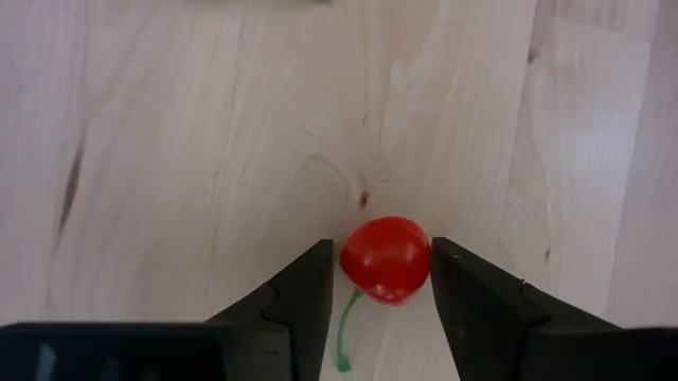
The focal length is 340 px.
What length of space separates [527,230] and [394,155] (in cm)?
5.7

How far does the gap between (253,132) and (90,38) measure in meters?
0.054

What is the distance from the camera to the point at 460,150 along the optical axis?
0.119 m

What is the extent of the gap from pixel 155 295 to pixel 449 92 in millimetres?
117

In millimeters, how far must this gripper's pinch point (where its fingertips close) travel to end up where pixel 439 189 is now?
32

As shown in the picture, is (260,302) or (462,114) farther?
(462,114)

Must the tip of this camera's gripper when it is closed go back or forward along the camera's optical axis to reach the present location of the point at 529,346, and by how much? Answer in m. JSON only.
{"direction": "back", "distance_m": 0.052}

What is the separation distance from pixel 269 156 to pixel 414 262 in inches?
2.19

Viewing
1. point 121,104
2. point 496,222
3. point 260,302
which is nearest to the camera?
point 260,302

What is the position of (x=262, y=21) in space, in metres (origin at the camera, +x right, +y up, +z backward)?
(-0.025, 0.054, -0.107)

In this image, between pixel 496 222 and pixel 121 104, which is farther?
pixel 496 222

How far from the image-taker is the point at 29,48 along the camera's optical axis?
98 millimetres

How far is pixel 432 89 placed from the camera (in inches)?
4.56

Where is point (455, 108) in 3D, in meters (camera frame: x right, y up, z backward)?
(0.039, 0.029, -0.118)

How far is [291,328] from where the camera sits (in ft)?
0.245

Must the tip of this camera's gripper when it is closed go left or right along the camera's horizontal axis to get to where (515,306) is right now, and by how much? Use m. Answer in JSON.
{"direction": "right", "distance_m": 0.021}

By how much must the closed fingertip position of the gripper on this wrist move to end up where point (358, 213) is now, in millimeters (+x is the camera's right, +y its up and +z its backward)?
(-5, 13, -5)

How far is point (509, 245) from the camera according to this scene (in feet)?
0.406

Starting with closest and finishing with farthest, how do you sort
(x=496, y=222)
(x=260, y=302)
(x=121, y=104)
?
1. (x=260, y=302)
2. (x=121, y=104)
3. (x=496, y=222)

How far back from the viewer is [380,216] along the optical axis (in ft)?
0.380

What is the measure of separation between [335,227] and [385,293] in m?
0.027

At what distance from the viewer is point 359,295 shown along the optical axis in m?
0.117

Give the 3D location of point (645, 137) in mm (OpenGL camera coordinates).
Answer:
(116, 22, -130)

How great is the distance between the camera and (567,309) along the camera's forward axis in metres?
0.061

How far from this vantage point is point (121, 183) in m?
0.103

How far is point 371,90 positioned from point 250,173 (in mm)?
48

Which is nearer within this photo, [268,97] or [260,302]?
[260,302]
